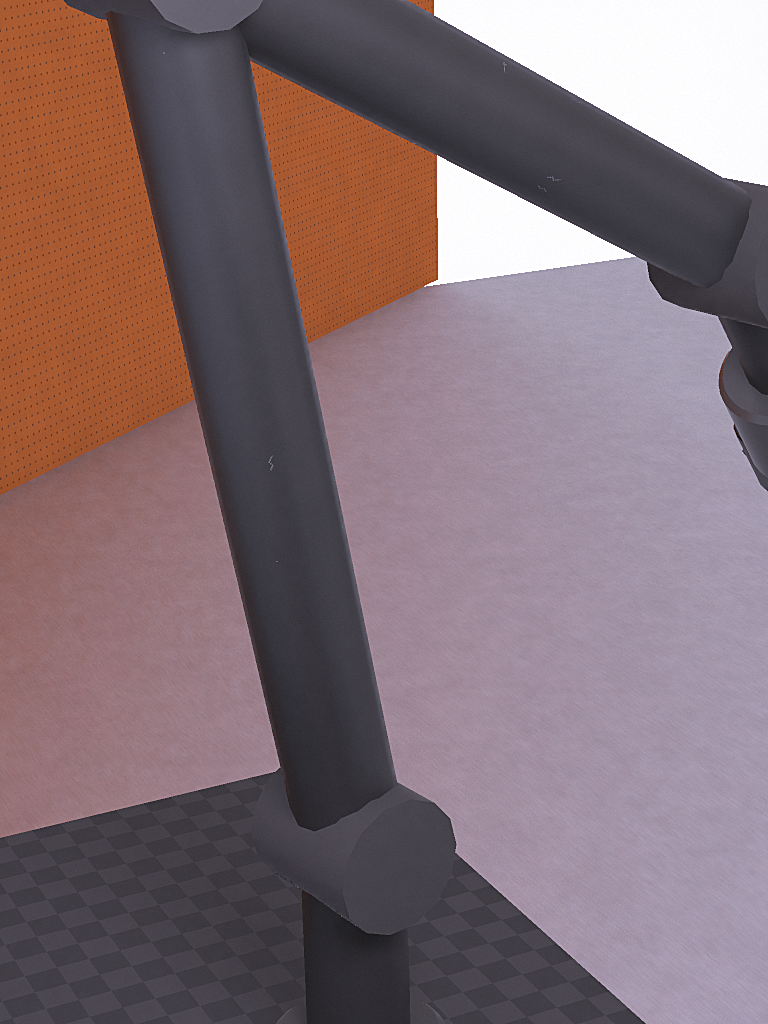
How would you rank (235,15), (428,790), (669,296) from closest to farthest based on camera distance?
(235,15) → (669,296) → (428,790)

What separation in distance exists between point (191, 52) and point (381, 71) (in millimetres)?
79

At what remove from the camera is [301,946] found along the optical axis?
41.62 inches

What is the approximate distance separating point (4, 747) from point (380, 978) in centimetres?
221.4

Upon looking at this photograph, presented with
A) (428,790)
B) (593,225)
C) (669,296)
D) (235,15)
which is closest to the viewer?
(235,15)

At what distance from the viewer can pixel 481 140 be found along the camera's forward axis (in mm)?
805

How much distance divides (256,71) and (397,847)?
4.005 meters

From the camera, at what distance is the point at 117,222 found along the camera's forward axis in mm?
4306

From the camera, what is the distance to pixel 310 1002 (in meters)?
0.910

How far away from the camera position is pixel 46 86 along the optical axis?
4037 millimetres

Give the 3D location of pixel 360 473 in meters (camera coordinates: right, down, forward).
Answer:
(-0.046, -0.075, 4.154)

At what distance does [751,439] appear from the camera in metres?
0.975

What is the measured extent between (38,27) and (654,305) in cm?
193.9

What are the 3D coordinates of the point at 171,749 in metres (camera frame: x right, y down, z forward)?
(-0.301, 0.337, 3.017)

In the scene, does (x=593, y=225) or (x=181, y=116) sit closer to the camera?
(x=181, y=116)

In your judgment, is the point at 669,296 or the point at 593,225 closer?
the point at 593,225

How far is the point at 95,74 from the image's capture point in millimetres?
4171

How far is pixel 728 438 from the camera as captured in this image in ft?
14.136

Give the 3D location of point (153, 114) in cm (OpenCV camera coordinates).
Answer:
(-8.0, -13.7, 73.6)

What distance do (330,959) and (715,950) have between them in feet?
5.489

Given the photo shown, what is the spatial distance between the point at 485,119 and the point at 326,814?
28.4 centimetres

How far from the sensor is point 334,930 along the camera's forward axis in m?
0.885

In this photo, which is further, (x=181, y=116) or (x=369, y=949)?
(x=369, y=949)
